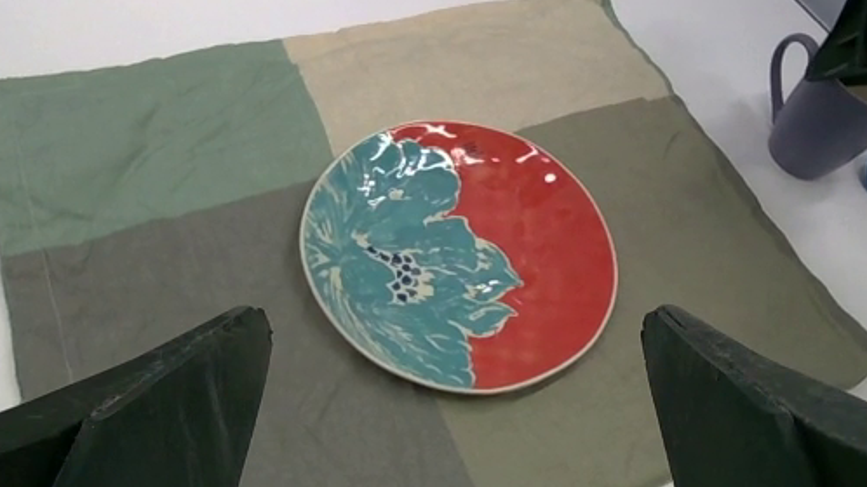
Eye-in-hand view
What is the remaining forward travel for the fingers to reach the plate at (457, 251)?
It's 20.9 centimetres.
